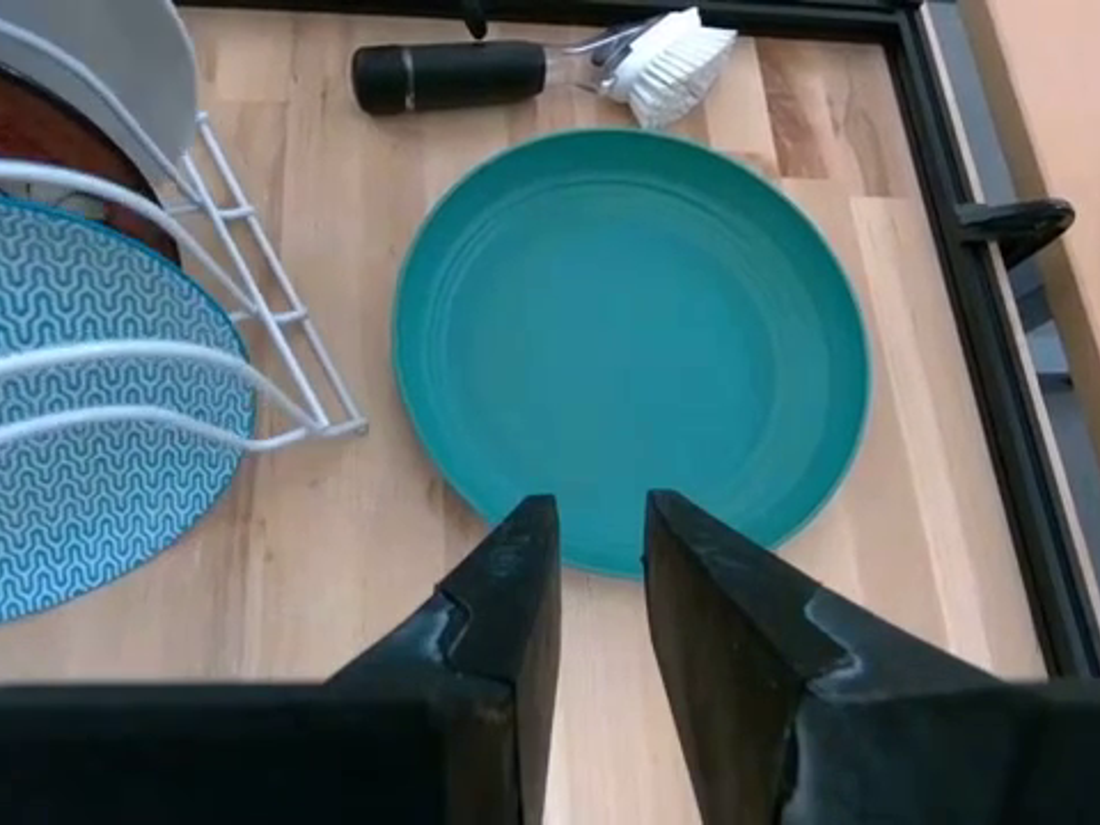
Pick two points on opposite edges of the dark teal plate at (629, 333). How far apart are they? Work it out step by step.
Actual span ≈ 25.1 cm
Edge pixels: (403, 397), (854, 299)
Span in the image = √((854 − 403)² + (397 − 299)²) = 462 px
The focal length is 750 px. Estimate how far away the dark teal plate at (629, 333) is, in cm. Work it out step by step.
Distance from the camera = focal length × actual span / span in the image = 750 × 25.1 / 462 = 40.7 cm
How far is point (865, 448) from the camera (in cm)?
42.2
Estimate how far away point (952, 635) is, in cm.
39.3
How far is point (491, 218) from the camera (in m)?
0.418
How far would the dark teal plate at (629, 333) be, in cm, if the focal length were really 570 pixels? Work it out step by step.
Distance from the camera = focal length × actual span / span in the image = 570 × 25.1 / 462 = 31.0 cm
